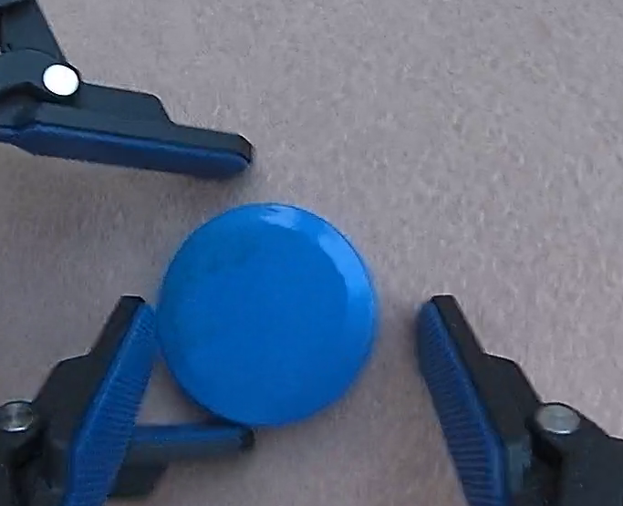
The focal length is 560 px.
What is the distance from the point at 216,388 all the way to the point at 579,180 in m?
0.096

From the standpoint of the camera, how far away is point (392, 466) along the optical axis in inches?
4.76

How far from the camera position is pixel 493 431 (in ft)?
0.254

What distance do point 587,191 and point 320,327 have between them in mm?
73

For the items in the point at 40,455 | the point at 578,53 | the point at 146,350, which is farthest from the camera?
the point at 578,53

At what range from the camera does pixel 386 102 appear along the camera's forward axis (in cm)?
13.7

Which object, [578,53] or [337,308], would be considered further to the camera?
[578,53]

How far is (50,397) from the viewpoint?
8.0cm

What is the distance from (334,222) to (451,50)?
0.055 meters

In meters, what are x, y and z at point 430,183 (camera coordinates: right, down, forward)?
(0.029, -0.016, 0.132)

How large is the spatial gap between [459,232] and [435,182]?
0.043 ft

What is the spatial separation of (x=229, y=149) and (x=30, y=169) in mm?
70

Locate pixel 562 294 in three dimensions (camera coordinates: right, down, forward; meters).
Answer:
(0.058, 0.011, 0.122)

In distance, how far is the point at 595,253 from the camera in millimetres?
122

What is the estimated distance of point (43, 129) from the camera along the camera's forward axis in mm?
99

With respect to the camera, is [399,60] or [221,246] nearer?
[221,246]

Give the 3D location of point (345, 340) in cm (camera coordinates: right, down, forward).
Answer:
(0.7, 1.7, 10.9)

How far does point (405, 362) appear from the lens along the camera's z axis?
0.125 meters

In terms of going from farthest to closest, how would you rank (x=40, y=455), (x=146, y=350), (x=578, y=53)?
1. (x=578, y=53)
2. (x=146, y=350)
3. (x=40, y=455)

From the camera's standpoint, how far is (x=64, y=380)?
0.275 ft

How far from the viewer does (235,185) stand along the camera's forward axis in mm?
138

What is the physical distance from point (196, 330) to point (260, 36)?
3.28 inches

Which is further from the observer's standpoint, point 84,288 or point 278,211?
point 84,288
